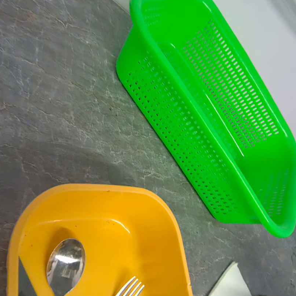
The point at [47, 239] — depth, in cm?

22.2

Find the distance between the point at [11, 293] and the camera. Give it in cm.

14.6

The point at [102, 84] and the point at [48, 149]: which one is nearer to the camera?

point at [48, 149]

